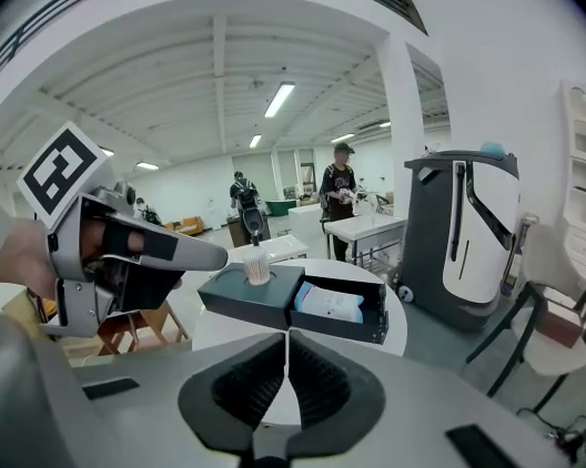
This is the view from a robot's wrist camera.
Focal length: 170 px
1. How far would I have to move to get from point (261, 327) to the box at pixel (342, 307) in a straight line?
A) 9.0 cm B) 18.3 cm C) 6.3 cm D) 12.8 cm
B
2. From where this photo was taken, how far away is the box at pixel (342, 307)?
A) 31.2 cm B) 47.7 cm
A
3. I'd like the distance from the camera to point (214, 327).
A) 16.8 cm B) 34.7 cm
B
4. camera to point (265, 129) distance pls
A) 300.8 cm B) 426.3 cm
B
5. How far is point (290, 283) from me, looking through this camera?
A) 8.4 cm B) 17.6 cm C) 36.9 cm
C
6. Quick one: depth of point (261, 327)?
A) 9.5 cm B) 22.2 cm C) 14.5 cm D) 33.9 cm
D
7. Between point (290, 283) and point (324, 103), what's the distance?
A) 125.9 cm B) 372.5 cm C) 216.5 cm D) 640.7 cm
B
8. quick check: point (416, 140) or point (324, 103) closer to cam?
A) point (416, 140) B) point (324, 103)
A
